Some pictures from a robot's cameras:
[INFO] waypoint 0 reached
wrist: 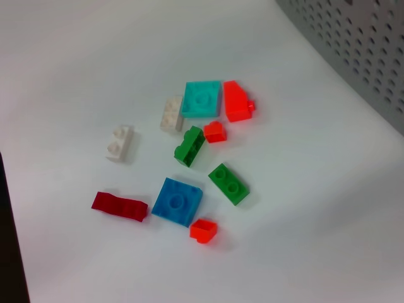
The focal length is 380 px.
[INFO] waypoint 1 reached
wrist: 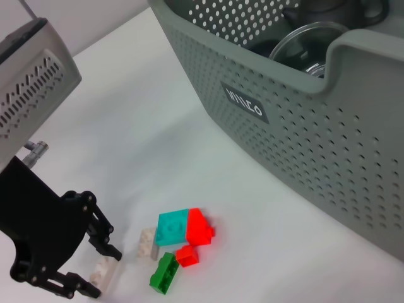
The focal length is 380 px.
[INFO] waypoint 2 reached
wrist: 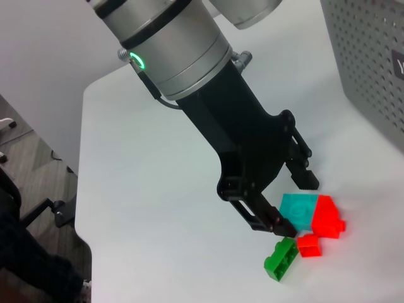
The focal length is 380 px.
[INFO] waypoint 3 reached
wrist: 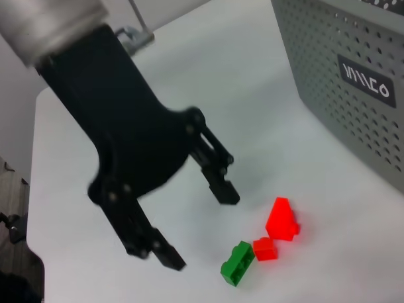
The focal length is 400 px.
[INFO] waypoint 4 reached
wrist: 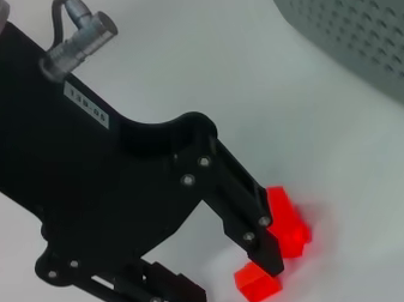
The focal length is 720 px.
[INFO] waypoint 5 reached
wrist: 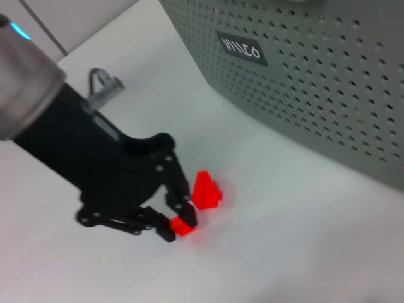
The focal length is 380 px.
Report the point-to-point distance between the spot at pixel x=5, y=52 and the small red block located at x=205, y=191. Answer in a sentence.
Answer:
Between the spot at pixel x=5, y=52 and the small red block located at x=205, y=191, the distance is 18.1 centimeters.
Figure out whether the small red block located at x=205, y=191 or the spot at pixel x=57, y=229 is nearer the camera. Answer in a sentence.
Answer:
Between the small red block located at x=205, y=191 and the spot at pixel x=57, y=229, the nearer to the camera turns out to be the small red block located at x=205, y=191.
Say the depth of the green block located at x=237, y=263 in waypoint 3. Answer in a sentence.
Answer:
The green block located at x=237, y=263 in waypoint 3 lies at roughly 30.0 centimeters from the camera.
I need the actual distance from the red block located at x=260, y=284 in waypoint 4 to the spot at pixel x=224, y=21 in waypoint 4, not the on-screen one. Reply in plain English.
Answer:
Straight-line distance, the red block located at x=260, y=284 in waypoint 4 to the spot at pixel x=224, y=21 in waypoint 4: 22.1 centimeters.
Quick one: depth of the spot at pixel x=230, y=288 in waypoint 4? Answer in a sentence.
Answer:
Seen from the camera, the spot at pixel x=230, y=288 in waypoint 4 lies at a depth of 33.3 centimeters.
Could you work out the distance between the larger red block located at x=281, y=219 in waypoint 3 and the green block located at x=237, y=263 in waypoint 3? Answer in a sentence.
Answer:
The actual distance between the larger red block located at x=281, y=219 in waypoint 3 and the green block located at x=237, y=263 in waypoint 3 is close to 4.8 centimeters.
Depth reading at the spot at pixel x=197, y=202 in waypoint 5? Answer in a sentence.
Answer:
The distance between the lens and the spot at pixel x=197, y=202 in waypoint 5 is 32.2 centimeters.
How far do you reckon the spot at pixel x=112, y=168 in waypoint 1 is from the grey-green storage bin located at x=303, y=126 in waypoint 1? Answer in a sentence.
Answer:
The direct distance between the spot at pixel x=112, y=168 in waypoint 1 and the grey-green storage bin located at x=303, y=126 in waypoint 1 works out to 28.5 centimeters.
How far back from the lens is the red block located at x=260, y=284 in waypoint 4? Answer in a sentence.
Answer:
The red block located at x=260, y=284 in waypoint 4 sits 31.2 centimeters from the camera.
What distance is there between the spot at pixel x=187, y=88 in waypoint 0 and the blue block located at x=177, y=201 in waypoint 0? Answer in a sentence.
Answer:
The straight-line distance between the spot at pixel x=187, y=88 in waypoint 0 and the blue block located at x=177, y=201 in waypoint 0 is 10.3 centimeters.
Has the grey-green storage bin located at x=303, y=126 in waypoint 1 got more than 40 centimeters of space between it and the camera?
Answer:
no
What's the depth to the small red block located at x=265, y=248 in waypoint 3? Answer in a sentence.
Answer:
The small red block located at x=265, y=248 in waypoint 3 sits 30.1 centimeters from the camera.
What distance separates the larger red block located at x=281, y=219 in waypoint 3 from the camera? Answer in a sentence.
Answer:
The camera depth at the larger red block located at x=281, y=219 in waypoint 3 is 31.2 centimeters.
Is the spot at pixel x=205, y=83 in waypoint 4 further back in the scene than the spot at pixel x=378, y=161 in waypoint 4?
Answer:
yes
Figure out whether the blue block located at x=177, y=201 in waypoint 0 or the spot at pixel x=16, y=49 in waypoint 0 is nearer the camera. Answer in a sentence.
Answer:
Of the two, the spot at pixel x=16, y=49 in waypoint 0 and the blue block located at x=177, y=201 in waypoint 0, the one nearest the camera is the blue block located at x=177, y=201 in waypoint 0.
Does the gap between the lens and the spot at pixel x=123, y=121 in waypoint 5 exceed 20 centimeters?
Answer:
yes
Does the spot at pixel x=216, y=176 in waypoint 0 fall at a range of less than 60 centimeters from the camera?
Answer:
yes
